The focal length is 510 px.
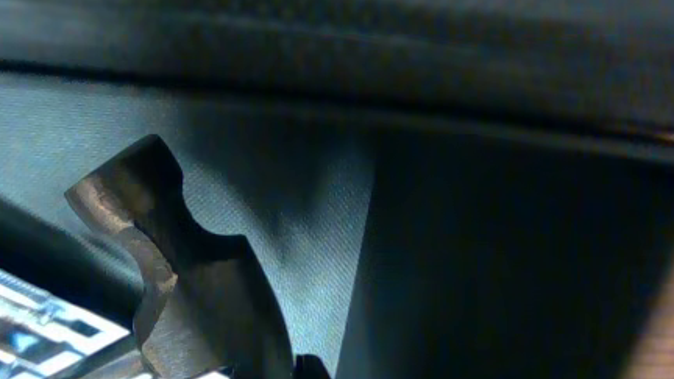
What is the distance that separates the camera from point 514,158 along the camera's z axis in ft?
0.41

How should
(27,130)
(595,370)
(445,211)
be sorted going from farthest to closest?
(595,370), (445,211), (27,130)

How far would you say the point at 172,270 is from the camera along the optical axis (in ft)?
0.26

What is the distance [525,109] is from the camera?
0.12 meters

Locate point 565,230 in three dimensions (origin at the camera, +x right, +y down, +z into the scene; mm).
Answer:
(56, 10, 134)

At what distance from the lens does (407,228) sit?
0.412ft

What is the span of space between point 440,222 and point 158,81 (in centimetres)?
7.3

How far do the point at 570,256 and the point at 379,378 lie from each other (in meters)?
0.06

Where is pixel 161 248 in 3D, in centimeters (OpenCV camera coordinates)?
(-2.8, 0.9, 7.7)

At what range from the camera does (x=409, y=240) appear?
0.13m

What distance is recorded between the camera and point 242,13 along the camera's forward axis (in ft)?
0.34

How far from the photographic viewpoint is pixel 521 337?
5.62 inches

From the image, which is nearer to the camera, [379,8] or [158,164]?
[158,164]

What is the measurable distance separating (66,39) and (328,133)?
5.8 centimetres

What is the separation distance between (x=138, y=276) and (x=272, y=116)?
0.162ft

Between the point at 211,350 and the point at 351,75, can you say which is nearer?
the point at 211,350

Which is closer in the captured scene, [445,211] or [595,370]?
[445,211]

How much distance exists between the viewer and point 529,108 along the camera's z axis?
0.399ft

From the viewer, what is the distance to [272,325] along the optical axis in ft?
0.28

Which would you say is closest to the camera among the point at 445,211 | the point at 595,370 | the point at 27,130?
the point at 27,130

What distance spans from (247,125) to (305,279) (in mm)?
41

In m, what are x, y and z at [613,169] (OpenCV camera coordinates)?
(0.066, -0.005, 0.131)

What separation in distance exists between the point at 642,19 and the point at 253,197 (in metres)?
0.09
